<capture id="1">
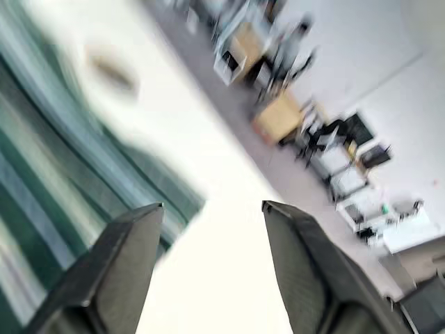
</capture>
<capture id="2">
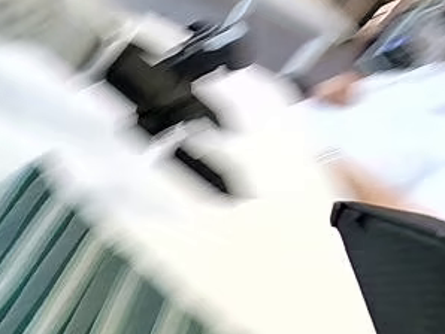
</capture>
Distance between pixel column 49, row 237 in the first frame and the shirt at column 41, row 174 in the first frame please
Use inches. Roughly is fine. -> 2 inches.
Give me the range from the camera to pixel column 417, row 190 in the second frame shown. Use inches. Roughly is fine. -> 34 inches.
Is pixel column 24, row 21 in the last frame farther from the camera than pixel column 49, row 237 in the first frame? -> Yes.
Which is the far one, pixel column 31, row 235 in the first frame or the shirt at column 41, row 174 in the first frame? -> The shirt at column 41, row 174 in the first frame.
